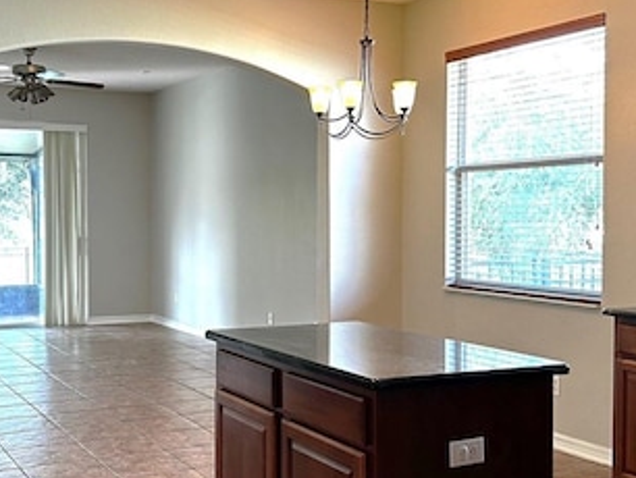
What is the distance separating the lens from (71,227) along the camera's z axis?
1048 cm

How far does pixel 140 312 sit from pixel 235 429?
316 inches

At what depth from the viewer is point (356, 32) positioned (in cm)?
630

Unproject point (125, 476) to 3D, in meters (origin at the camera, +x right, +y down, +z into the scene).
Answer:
(-0.96, 1.19, 4.61)

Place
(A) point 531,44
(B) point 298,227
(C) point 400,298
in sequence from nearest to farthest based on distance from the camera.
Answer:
(A) point 531,44 → (C) point 400,298 → (B) point 298,227

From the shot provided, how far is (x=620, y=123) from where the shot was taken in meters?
4.89

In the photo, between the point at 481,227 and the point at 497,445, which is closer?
the point at 497,445

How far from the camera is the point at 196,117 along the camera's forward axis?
9812mm

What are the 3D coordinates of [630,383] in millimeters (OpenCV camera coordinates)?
(1345, 625, 4154)

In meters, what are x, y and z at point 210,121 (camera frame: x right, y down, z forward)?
(-1.10, -1.20, 9.50)

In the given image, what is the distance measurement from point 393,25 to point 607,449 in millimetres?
3093

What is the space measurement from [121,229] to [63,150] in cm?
114

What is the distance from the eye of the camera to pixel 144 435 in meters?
5.47

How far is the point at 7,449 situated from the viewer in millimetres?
5083

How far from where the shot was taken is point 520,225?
5595 millimetres

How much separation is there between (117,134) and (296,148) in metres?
3.44

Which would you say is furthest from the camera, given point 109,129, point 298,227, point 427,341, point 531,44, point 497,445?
point 109,129

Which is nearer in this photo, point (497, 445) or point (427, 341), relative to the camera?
point (497, 445)

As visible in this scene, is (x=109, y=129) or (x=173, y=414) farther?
(x=109, y=129)

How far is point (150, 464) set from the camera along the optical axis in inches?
191

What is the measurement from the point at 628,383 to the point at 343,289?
96.1 inches

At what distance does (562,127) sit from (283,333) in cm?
265

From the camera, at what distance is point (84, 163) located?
34.5 feet
